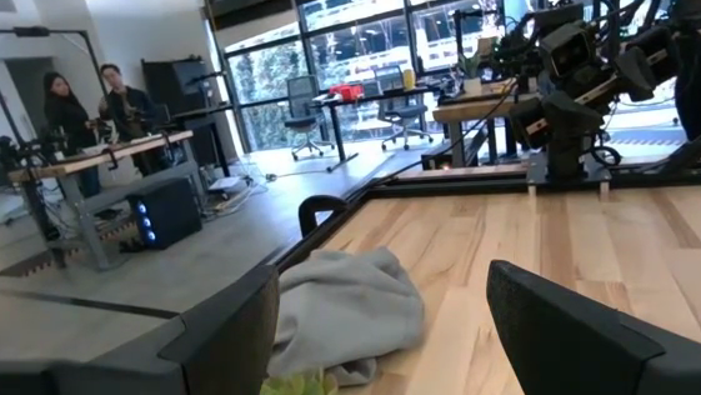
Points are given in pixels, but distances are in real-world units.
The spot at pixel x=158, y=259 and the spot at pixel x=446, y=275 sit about 3204 millimetres from each other.
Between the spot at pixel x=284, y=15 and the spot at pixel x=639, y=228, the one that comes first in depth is the spot at pixel x=639, y=228.
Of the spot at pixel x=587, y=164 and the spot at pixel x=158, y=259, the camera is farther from the spot at pixel x=158, y=259.
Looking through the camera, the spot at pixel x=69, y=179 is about 2975 millimetres away.
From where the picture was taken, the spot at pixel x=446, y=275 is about 499 millimetres away.
